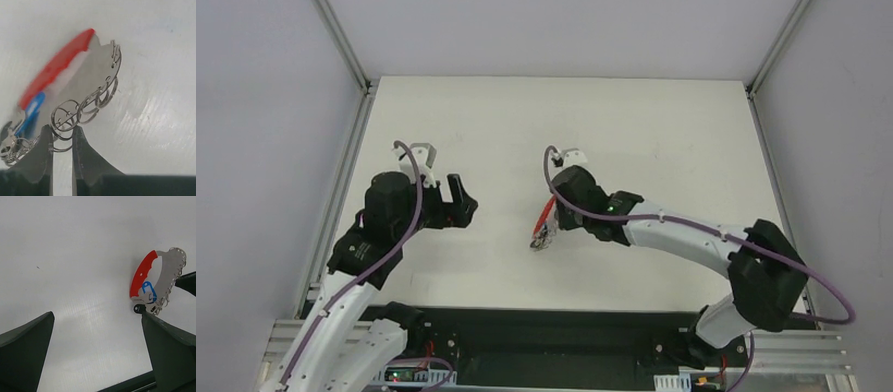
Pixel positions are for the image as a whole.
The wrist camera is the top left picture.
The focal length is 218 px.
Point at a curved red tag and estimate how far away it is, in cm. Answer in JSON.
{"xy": [54, 69], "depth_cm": 21.9}
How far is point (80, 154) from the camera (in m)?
0.095
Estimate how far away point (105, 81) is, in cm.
13.9
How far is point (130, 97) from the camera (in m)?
0.228
